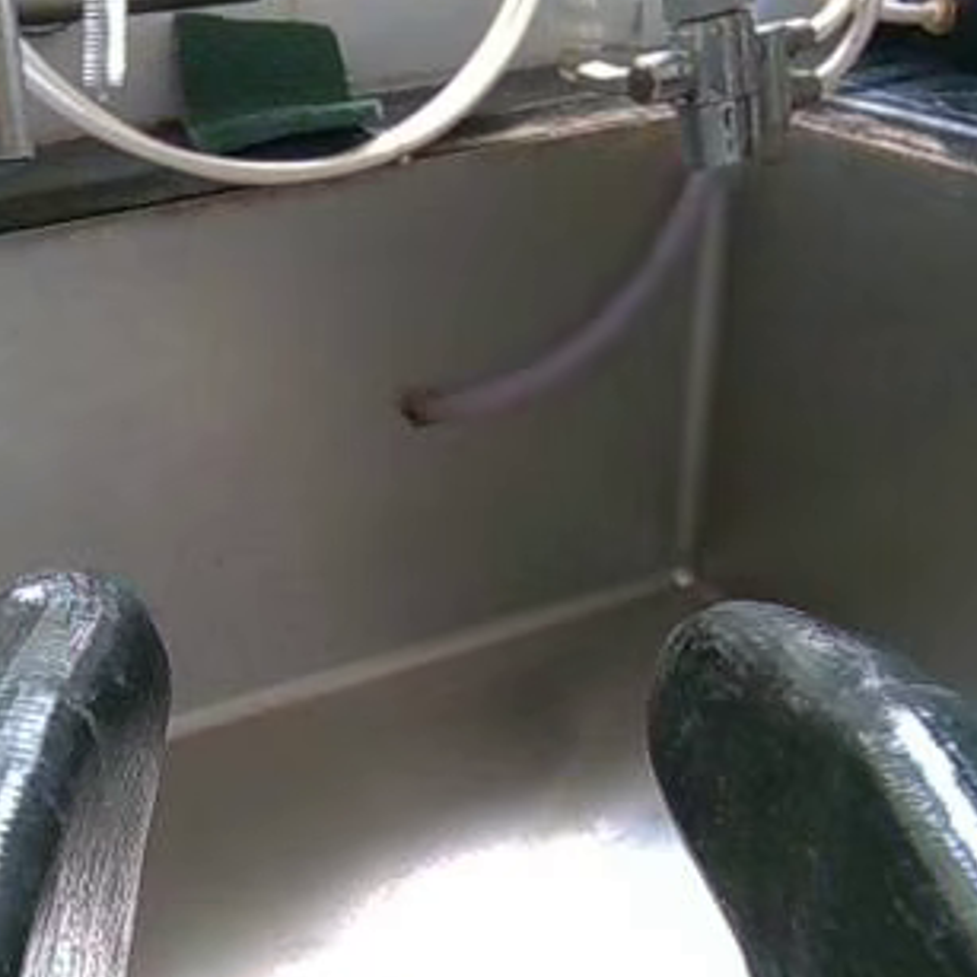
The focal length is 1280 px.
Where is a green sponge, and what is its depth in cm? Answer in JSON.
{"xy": [265, 81], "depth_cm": 46.8}
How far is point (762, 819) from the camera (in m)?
0.08
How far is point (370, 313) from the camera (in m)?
0.49
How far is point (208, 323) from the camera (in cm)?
46.6
